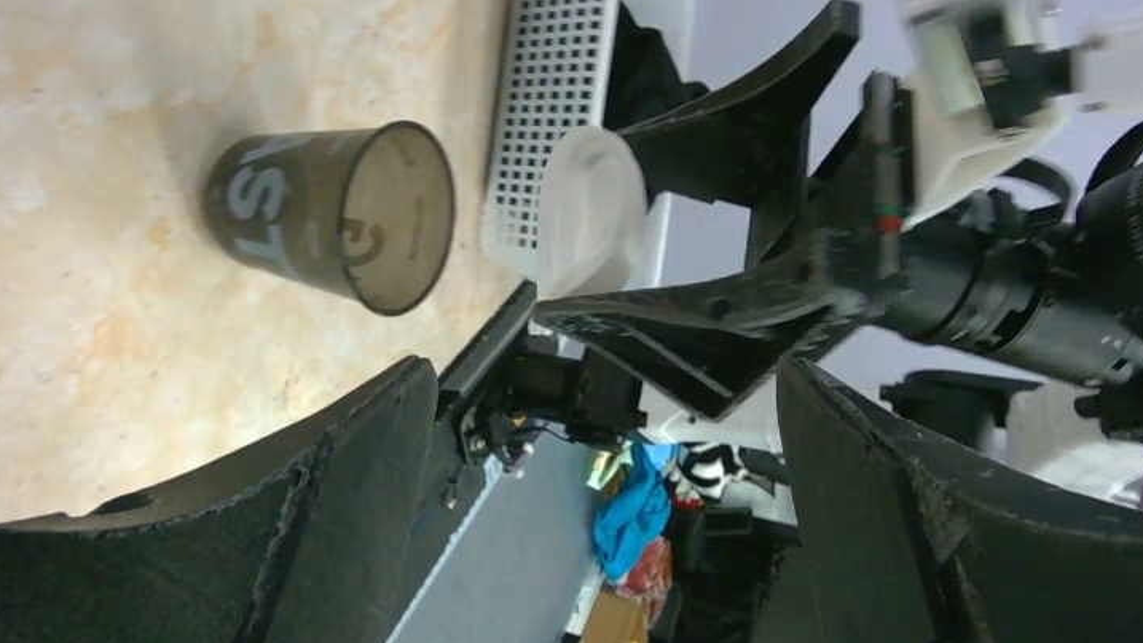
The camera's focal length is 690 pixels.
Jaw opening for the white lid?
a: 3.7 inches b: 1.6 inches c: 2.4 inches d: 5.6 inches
b: 1.6 inches
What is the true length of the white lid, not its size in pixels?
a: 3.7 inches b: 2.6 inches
b: 2.6 inches
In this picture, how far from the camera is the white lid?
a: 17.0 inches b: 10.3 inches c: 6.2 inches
b: 10.3 inches
